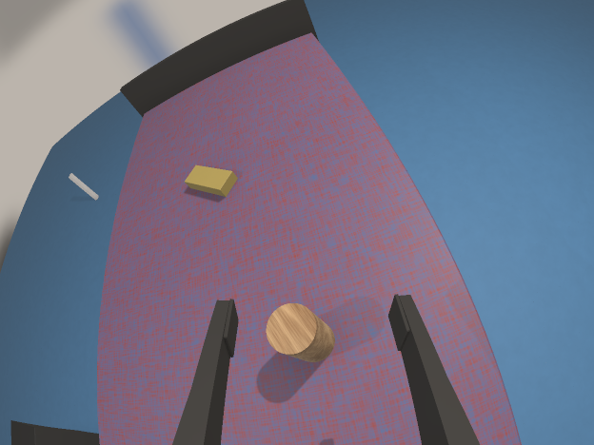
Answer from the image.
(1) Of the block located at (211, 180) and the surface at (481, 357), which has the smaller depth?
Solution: The surface at (481, 357)
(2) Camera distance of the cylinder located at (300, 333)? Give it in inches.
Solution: ~9.2 in
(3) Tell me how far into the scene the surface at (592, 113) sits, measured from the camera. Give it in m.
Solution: ~1.157 m
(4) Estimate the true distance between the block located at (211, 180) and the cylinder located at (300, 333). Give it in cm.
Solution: ~29.8 cm
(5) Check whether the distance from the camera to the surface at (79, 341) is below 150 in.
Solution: Yes
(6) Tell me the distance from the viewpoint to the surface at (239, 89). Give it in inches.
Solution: ~24.3 in
